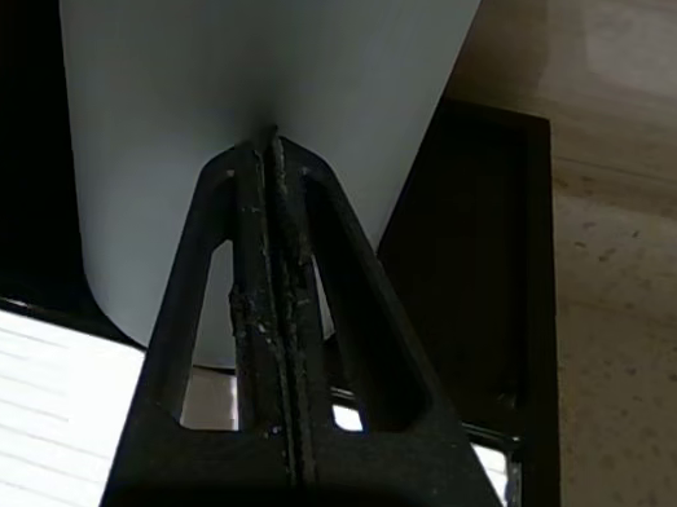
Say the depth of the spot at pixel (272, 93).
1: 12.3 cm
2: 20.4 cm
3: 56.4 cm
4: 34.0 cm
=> 1
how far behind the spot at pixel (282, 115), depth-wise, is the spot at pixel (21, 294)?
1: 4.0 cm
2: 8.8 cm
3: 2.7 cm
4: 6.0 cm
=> 1
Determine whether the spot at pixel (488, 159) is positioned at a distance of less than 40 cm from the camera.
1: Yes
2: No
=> 1
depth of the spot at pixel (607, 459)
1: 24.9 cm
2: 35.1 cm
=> 1
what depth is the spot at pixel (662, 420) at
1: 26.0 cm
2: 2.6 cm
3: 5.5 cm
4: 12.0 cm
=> 1
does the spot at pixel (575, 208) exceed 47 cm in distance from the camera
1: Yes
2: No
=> 2
